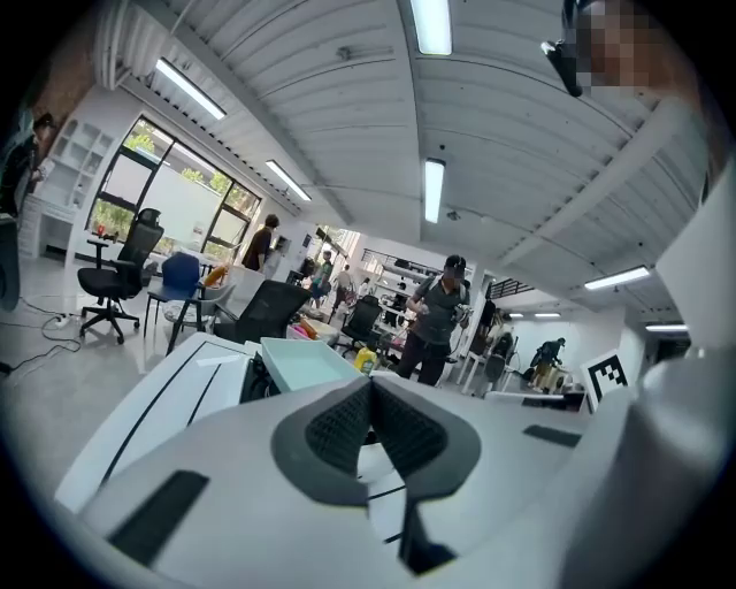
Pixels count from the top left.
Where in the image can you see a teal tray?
x=301, y=367
